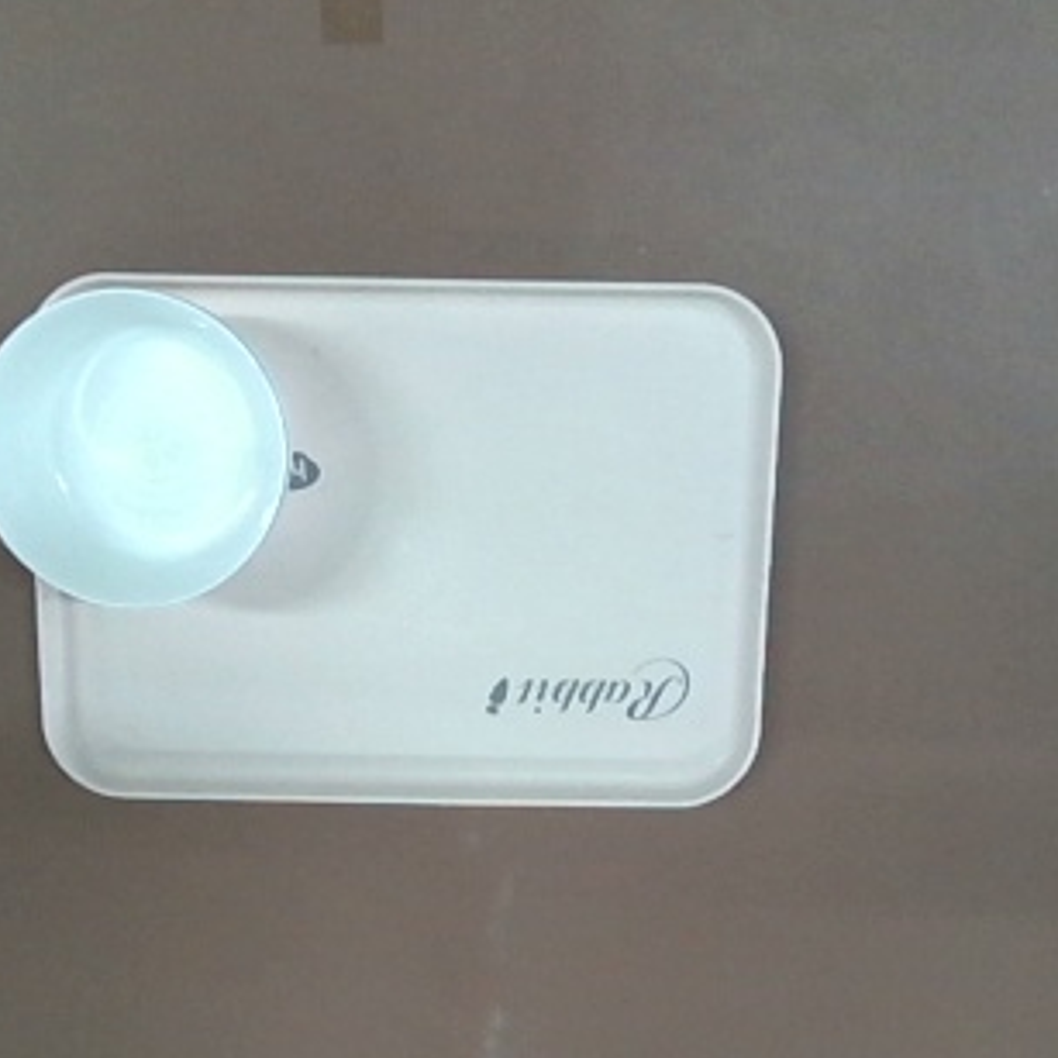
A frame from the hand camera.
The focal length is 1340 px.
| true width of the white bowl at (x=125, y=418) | 5 in |
